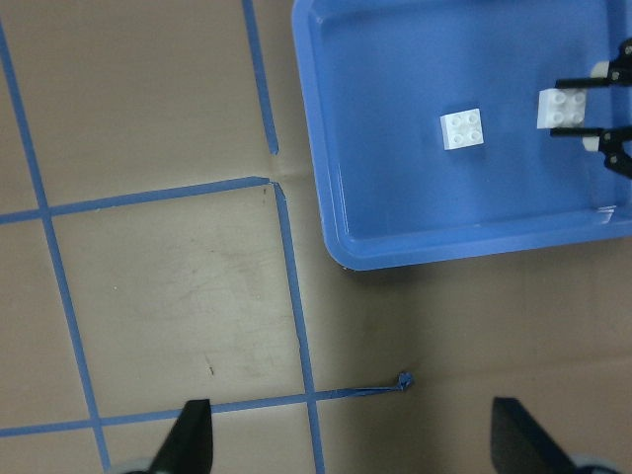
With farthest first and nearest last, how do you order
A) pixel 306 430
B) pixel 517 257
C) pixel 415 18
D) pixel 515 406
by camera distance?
pixel 306 430 → pixel 517 257 → pixel 415 18 → pixel 515 406

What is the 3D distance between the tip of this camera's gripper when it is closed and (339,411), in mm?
367

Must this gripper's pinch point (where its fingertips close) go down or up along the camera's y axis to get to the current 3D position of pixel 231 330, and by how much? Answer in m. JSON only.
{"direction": "down", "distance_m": 0.040}

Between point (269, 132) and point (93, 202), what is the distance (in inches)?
7.59

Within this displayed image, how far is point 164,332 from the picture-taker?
489 mm

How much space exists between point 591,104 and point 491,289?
0.204 meters

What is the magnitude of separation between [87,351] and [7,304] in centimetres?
9.7

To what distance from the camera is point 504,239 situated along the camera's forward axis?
1.427 ft

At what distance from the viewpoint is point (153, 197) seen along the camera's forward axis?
46.3 cm

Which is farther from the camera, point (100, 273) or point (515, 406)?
point (100, 273)

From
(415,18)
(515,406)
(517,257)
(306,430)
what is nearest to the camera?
(515,406)

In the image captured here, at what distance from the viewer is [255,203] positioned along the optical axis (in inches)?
18.22

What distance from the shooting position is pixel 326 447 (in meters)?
0.511

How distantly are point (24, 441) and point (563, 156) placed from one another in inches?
25.79

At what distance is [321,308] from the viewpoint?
1.580 feet

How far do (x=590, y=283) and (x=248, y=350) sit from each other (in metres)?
0.364

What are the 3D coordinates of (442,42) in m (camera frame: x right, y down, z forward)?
(0.117, -0.185, 0.432)

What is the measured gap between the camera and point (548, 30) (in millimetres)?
429

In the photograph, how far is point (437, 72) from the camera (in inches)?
17.22

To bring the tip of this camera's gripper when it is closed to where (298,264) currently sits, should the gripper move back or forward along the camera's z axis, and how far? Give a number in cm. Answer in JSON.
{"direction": "forward", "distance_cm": 31.3}

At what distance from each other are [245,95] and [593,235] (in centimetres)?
35.8

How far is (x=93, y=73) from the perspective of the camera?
0.442 metres

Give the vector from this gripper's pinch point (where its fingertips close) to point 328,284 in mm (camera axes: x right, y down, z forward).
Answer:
(-2, -10, 317)

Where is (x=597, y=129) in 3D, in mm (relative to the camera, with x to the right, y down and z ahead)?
(232, -91, 379)

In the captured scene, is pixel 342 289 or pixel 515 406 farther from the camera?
pixel 342 289

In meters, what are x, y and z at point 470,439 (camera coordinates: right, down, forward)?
(0.168, 0.223, 0.507)
